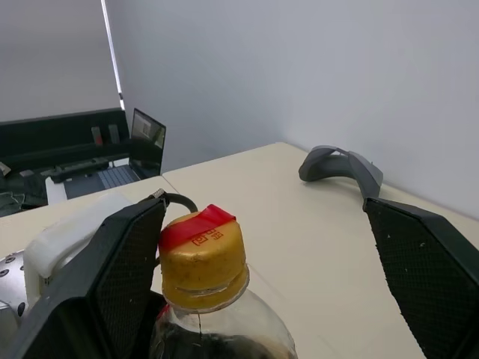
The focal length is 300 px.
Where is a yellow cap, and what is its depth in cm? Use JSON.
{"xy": [205, 273], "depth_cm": 8.6}
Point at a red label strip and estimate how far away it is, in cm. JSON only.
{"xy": [213, 217], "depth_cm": 10.0}
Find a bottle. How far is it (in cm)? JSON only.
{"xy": [213, 318], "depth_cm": 9.2}
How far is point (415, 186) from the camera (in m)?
0.60
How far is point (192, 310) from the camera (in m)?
0.09
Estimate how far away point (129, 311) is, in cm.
7.1
